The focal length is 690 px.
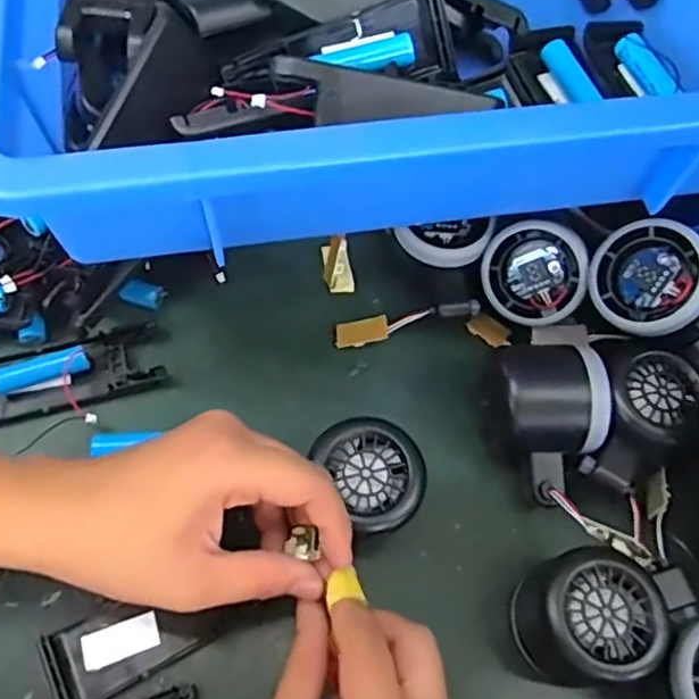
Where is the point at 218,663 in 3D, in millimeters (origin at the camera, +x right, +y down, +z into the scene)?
(-62, 149, 329)

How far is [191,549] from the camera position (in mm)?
262

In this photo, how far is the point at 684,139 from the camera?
0.883 ft

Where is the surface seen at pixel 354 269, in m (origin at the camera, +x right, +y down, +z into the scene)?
(0.003, -0.049, 0.421)

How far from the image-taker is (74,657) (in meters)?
0.32

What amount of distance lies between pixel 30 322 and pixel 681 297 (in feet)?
1.11

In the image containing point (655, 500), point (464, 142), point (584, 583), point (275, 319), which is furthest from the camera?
point (275, 319)

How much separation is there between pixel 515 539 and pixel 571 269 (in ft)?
0.48

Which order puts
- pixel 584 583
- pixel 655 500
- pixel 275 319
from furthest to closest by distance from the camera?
pixel 275 319, pixel 655 500, pixel 584 583

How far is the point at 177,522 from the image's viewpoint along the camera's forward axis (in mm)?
257

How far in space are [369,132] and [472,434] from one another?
0.628ft

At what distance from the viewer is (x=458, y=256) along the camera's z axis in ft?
1.24

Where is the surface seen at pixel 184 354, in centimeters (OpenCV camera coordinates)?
(-9.5, 0.3, 39.7)

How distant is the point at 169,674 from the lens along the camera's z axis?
325 mm

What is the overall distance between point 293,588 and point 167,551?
0.182 ft

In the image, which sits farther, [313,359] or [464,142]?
[313,359]

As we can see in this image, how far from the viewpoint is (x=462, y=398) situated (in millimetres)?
392

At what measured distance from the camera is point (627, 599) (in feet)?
0.99

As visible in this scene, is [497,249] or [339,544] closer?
[339,544]

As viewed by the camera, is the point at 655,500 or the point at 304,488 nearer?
the point at 304,488

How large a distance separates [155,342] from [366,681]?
0.750 ft

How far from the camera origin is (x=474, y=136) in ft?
0.83

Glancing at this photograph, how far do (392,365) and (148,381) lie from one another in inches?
5.43
